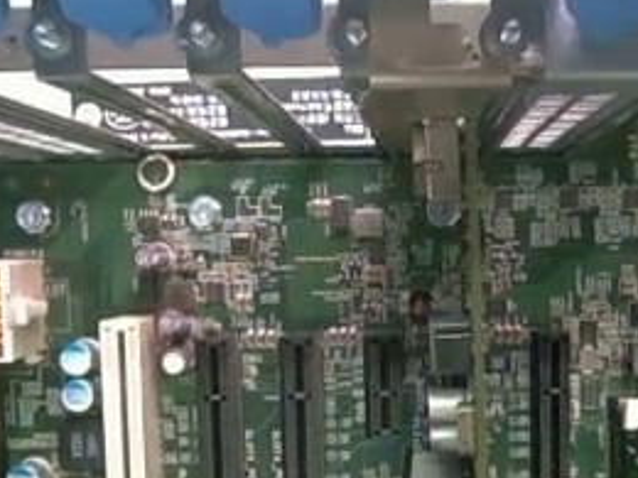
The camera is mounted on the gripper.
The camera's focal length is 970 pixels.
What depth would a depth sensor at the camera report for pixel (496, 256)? Approximately 23.7 centimeters
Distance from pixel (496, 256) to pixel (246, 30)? Approximately 12.5 centimeters
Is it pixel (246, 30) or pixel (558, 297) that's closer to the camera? Pixel (246, 30)
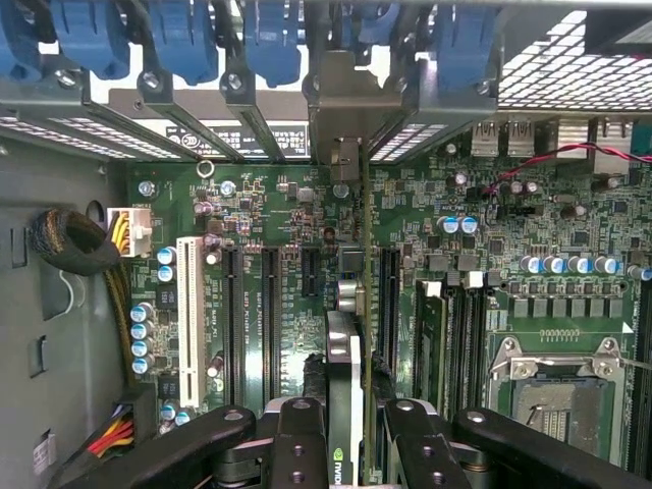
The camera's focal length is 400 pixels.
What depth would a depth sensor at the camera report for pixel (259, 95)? Approximately 10.1 centimeters
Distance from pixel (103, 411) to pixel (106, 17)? Approximately 18.3 centimeters
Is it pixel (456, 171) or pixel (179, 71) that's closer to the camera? Pixel (179, 71)
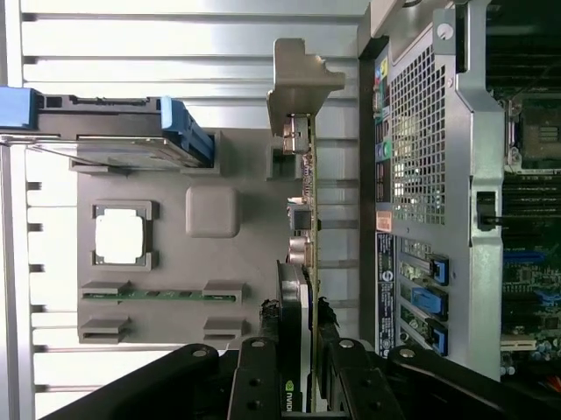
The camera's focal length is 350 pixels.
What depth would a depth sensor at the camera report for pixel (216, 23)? Approximately 33.0 centimeters
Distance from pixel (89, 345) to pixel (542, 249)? Approximately 44.8 centimeters
